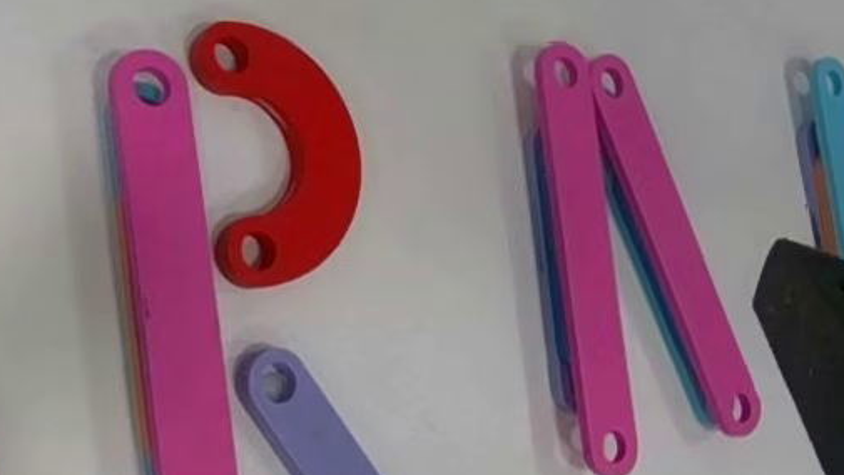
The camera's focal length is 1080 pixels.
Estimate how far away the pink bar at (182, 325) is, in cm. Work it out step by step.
Physical span: about 2.0 cm
Edges: (135, 331), (218, 321)
Span in the image = sqrt((218 - 135)^2 + (331 - 321)^2) = 84 px
Distance = focal length * physical span / span in the image = 1080 * 2.0 / 84 = 25.7 cm
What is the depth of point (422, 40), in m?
0.32
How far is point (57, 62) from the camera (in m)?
0.26
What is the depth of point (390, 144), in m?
0.30
